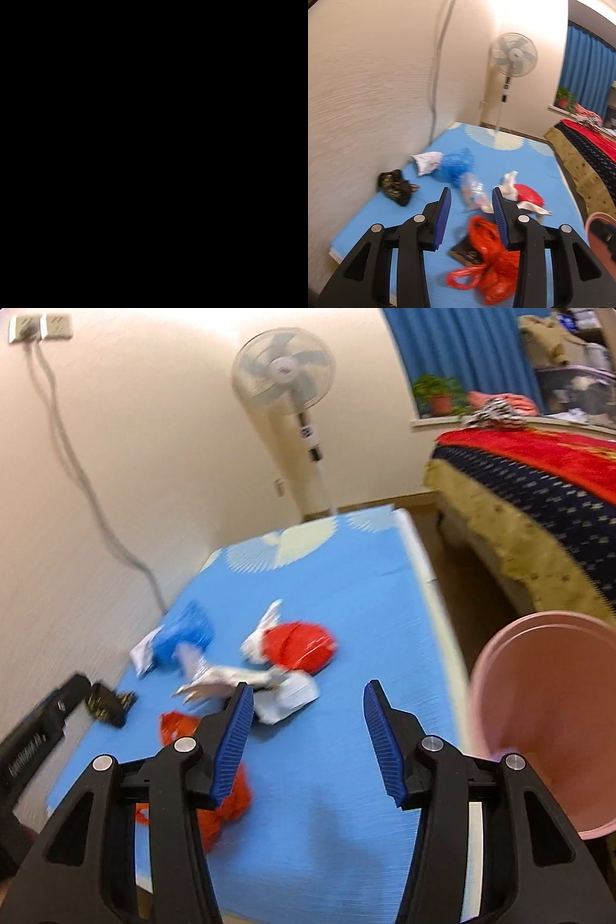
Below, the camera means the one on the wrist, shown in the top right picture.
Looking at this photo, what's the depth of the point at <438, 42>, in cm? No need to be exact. about 31 cm
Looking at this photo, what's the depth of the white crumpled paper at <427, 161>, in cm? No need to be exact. about 35 cm
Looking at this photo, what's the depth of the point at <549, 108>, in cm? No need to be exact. about 138 cm
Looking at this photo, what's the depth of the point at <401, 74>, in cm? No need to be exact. about 24 cm
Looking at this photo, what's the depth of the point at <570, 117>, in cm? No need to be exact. about 132 cm
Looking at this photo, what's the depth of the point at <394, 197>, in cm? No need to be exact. about 25 cm
